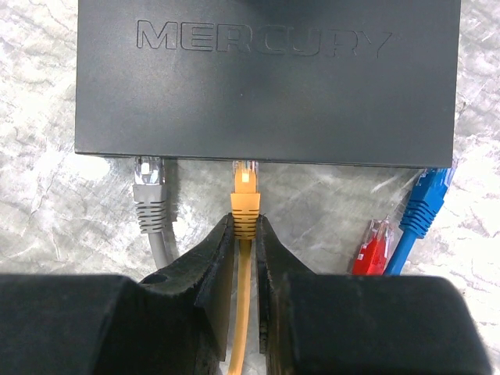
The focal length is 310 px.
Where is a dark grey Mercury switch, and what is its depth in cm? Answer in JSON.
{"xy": [299, 81], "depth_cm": 12.7}
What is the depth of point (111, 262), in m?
0.153
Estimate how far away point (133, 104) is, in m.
0.127
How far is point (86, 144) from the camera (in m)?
0.128
